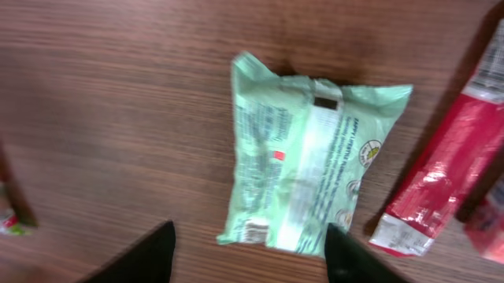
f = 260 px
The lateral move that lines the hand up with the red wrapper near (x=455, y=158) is 10.8cm to the right.
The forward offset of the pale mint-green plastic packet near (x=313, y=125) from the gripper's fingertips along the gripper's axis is 3.6cm.
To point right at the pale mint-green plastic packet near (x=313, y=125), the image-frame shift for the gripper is up.
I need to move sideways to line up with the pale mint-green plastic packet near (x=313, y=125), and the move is 2.9cm to the right.
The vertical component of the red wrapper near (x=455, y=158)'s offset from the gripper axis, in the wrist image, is 0.7cm up.
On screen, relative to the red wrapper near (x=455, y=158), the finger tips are lower.
